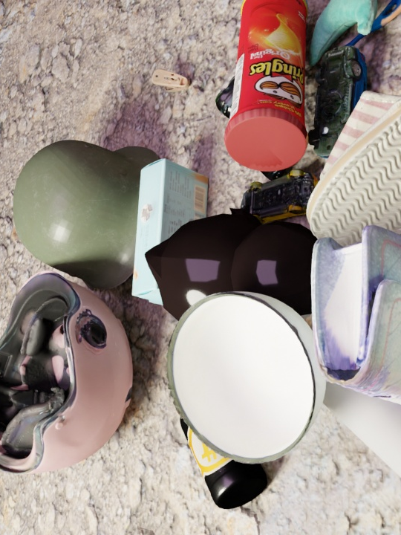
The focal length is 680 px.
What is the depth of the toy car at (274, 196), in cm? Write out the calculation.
Opposite edges: (241, 203), (315, 186)
True size ≈ 8.6 cm
Size in pixels = √((315 - 241)² + (203 - 186)²) = 76 px
Distance = focal length × true size / size in pixels = 680 × 8.6 / 76 = 76.9 cm
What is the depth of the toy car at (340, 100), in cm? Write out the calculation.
Opposite edges: (341, 46), (327, 158)
True size ≈ 11.9 cm
Size in pixels = √((341 - 327)² + (158 - 46)²) = 113 px
Distance = focal length × true size / size in pixels = 680 × 11.9 / 113 = 71.6 cm
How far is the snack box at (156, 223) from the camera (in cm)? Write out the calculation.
Opposite edges: (171, 160), (160, 305)
True size ≈ 18.2 cm
Size in pixels = √((171 - 160)² + (305 - 160)²) = 145 px
Distance = focal length × true size / size in pixels = 680 × 18.2 / 145 = 85.4 cm
